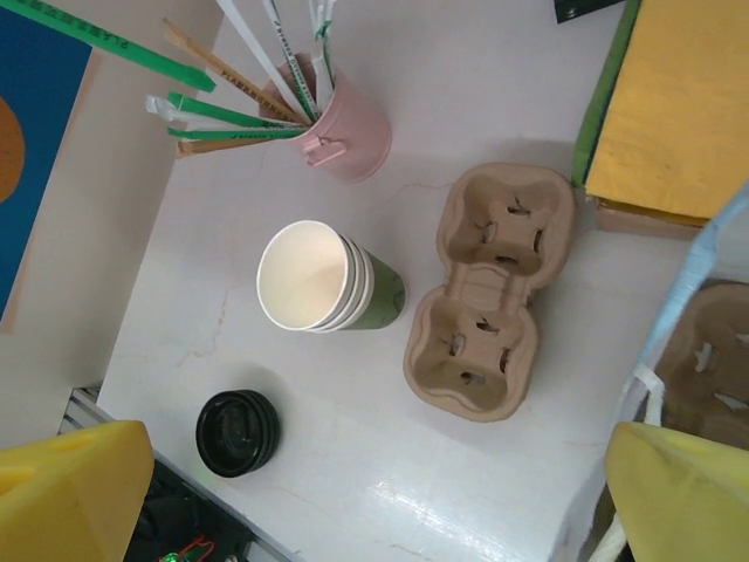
[request] Taking min over x of the image's centre point and the cardboard carrier, which would be picked, the object or the centre? Return JSON.
[reply] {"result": "the centre"}
[request] Sliding a ruler held flat across the picture from its bottom edge upward, which of the cardboard carrier or the pink cup does the ruler reach first? Return JSON.
[reply] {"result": "the cardboard carrier"}
[request] If the cardboard carrier were pushed directly toward the centre of the photo, which way would it move in the image, left or right? Return JSON.
[reply] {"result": "left"}
